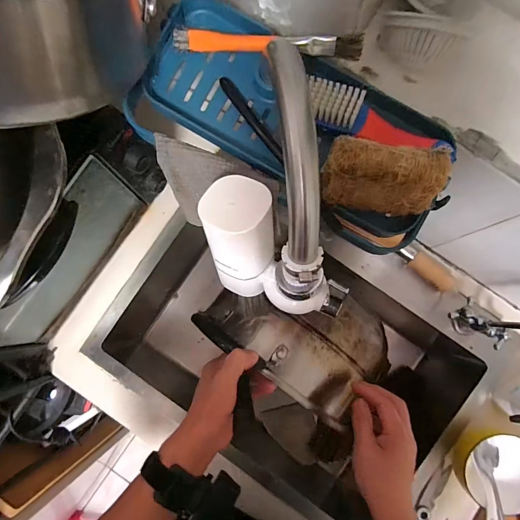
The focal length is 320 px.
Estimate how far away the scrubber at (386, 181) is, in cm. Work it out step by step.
Edge pixels: (321, 168), (446, 186)
Real span ≈ 10.1 cm
Span in pixels = √((446 − 321)² + (186 − 168)²) = 126 px
Depth = focal length × real span ÷ span in pixels = 320 × 10.1 ÷ 126 = 25.7 cm
